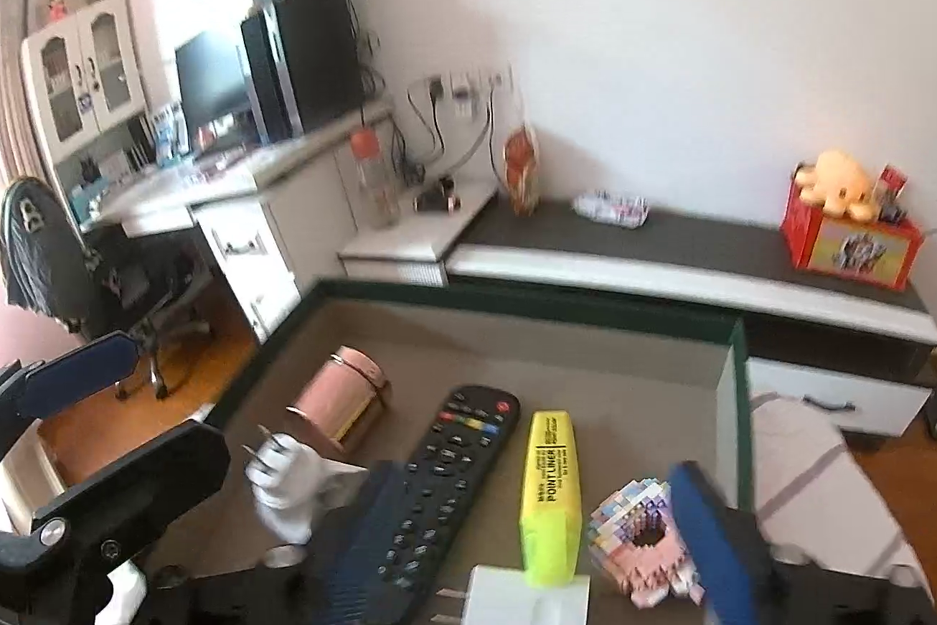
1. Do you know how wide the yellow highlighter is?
27 millimetres
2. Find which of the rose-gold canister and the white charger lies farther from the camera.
the rose-gold canister
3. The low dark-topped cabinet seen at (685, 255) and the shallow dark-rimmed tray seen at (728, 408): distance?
794 millimetres
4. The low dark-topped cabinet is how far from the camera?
929 millimetres
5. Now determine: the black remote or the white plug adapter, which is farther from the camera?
the black remote
